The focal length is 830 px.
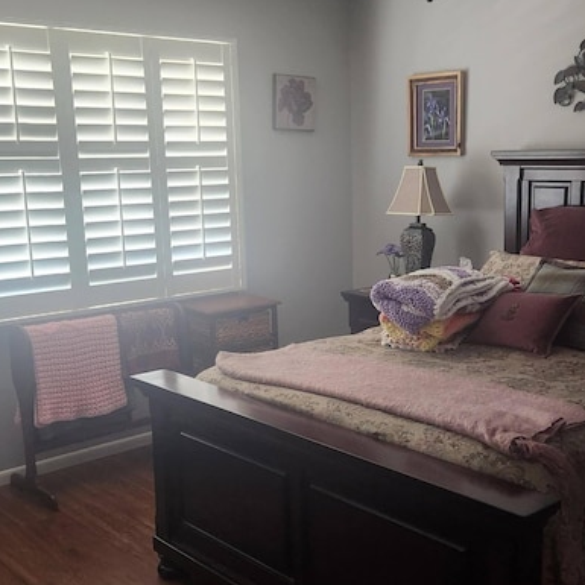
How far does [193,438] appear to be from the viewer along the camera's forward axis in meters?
2.73

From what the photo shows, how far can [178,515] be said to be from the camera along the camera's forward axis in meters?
2.86

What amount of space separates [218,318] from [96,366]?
2.08ft

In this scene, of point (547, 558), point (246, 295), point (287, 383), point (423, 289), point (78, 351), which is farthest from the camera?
point (246, 295)

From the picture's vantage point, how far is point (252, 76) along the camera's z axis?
4597 millimetres

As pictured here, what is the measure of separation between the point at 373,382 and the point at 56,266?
77.7 inches

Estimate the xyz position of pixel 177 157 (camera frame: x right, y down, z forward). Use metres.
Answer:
(-0.59, -0.69, 4.34)

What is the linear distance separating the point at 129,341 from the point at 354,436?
194 centimetres

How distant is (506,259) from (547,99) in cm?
97

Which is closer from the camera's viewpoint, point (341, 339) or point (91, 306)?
point (341, 339)

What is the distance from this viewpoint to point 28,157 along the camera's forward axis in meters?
3.83

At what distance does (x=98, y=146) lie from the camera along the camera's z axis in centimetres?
405

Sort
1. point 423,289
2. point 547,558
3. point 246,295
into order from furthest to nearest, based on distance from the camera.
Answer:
point 246,295
point 423,289
point 547,558

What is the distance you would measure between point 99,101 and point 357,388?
2.25m

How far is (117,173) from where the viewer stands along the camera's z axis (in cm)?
413

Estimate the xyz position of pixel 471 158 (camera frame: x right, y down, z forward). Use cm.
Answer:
(95, -71, 440)

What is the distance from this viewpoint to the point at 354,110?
16.5ft

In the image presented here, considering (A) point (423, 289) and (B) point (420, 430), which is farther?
(A) point (423, 289)

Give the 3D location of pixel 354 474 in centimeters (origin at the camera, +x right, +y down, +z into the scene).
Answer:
(16, 47, 213)

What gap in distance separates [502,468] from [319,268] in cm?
318

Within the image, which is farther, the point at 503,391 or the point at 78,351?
the point at 78,351

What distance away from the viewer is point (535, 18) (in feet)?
13.2

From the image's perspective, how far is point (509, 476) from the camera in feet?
6.27
